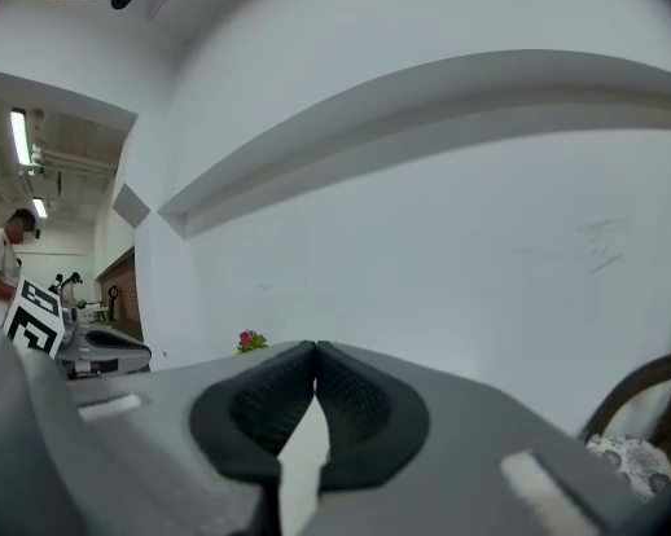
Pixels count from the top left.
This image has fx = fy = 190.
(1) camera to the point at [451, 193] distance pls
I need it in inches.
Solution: 17.5 in
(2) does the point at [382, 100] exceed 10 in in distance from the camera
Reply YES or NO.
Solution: YES
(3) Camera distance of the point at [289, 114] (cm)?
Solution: 41.2 cm
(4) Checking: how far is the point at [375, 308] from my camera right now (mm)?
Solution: 541 mm
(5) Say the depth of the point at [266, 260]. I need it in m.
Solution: 0.676 m
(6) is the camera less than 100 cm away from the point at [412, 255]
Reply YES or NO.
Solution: YES
